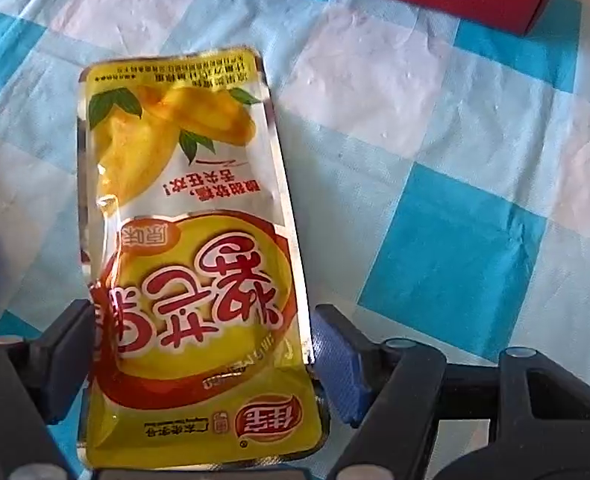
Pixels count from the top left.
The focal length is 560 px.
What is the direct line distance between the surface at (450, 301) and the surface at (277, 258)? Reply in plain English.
Close to 6.8cm.

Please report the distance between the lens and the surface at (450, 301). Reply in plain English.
Maybe 18.3cm.

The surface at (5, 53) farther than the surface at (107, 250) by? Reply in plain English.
Depth difference is 6.5cm.

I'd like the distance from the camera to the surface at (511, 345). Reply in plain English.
Somewhere near 17.9cm.

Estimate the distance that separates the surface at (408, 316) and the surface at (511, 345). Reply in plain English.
I'd say 3.8cm.

